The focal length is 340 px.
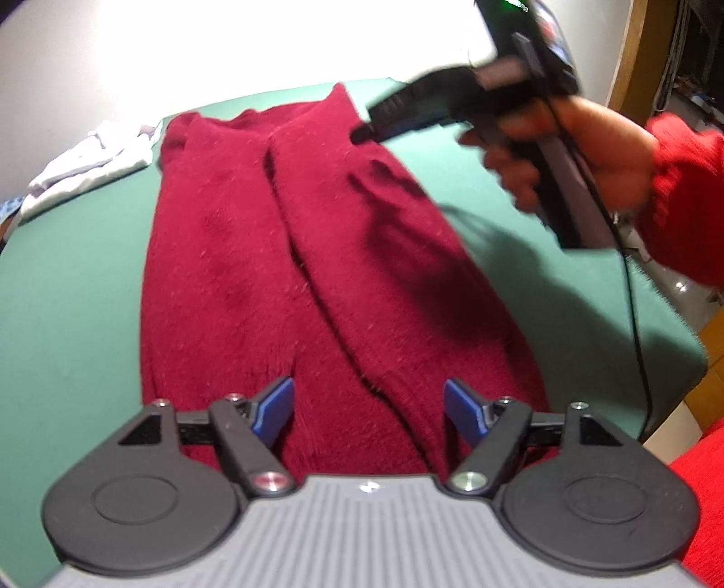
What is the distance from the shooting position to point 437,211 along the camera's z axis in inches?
10.72

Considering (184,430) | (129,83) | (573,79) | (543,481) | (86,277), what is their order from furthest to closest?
(129,83) → (86,277) → (573,79) → (184,430) → (543,481)

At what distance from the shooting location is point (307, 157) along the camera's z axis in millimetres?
313

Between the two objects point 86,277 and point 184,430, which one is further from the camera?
point 86,277

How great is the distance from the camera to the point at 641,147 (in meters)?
0.145

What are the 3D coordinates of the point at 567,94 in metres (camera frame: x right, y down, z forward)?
(0.116, -0.122, 0.147)

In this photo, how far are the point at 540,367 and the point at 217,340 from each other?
20.1 centimetres

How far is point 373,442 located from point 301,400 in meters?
0.044

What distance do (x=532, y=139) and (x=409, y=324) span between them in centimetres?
13.6

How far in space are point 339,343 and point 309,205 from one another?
5.24 inches

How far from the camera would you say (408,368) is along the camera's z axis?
18.2 centimetres

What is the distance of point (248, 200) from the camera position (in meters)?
0.270

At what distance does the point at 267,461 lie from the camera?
66 millimetres

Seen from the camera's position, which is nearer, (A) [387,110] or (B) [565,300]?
(A) [387,110]

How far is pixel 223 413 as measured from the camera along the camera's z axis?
8.7cm

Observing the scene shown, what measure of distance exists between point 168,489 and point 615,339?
279 millimetres

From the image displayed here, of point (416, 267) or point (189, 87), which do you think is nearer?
point (416, 267)

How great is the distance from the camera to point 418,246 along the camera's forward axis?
24.6 centimetres

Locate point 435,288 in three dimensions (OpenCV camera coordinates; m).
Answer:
(0.042, -0.009, 0.219)

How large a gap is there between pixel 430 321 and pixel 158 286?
19.0cm

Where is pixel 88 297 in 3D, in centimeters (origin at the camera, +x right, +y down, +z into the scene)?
(-24.6, -0.4, 21.7)

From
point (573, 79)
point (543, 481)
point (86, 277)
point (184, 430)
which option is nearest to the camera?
point (543, 481)

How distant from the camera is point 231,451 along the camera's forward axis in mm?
69
